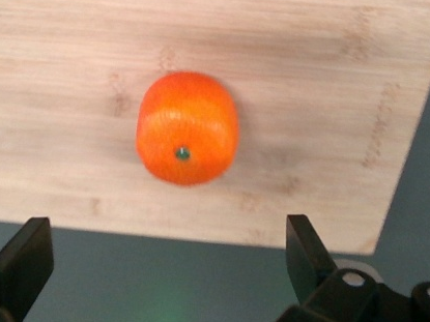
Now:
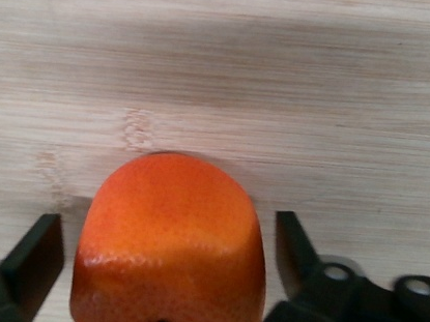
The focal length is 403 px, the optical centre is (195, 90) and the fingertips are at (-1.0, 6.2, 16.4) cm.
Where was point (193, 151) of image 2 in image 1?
[199, 71]
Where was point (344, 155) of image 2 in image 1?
[285, 74]
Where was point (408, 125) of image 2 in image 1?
[320, 56]
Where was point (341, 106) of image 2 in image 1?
[282, 45]
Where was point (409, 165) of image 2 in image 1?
[323, 80]
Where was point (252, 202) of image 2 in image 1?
[233, 102]
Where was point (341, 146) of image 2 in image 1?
[283, 68]
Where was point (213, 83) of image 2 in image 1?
[211, 31]
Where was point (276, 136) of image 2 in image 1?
[246, 62]
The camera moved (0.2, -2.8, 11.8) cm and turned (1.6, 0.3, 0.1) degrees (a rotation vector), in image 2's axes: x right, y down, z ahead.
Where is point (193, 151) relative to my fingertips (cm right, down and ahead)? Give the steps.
In image 1: (199, 71)
Lens distortion: small
Without the rotation = (199, 71) rotated by (-1.6, -0.3, -0.1) degrees = (197, 82)
Shift in y = 82 - 151 = -69 px
Pixels from centre = 82 - 90 = -8 px
Depth = (focal length · move down - pixels from centre · move ahead) / shift = (403 · (-2.8) - (-8) · 11.8) / (-69) = (-1128.4 - (-94.4)) / (-69) = -1034 / (-69) = 15.0 cm
Right of the camera = (x - centre x) · depth / focal length = (193 - 195) · 15.0 / 403 = -0.1 cm
Down from the camera = (y - centre y) · depth / focal length = (151 - 90) · 15.0 / 403 = 2.3 cm
Offset = (right, down, depth) - fingertips = (-0.1, 2.3, 15.0) - (-1.0, 6.2, 16.4) = (0.9, -3.9, -1.4) cm
Would the fingertips close on that exact spot? no
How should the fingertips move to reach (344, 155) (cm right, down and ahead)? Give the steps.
In image 1: (285, 74)
Lens distortion: small
Without the rotation = (285, 74) rotated by (-1.6, -0.3, -0.1) degrees = (283, 85)
Shift in y = 85 - 155 = -70 px
Pixels from centre = 85 - 90 = -5 px
Depth = (focal length · move down - pixels from centre · move ahead) / shift = (403 · (-2.8) - (-5) · 11.8) / (-70) = (-1128.4 - (-59)) / (-70) = -1069.4 / (-70) = 15.3 cm
Right of the camera = (x - centre x) · depth / focal length = (344 - 195) · 15.3 / 403 = 5.7 cm
Down from the camera = (y - centre y) · depth / focal length = (155 - 90) · 15.3 / 403 = 2.5 cm
Offset = (right, down, depth) - fingertips = (5.7, 2.5, 15.3) - (-1.0, 6.2, 16.4) = (6.7, -3.7, -1.1) cm
Would the fingertips close on that exact spot? no
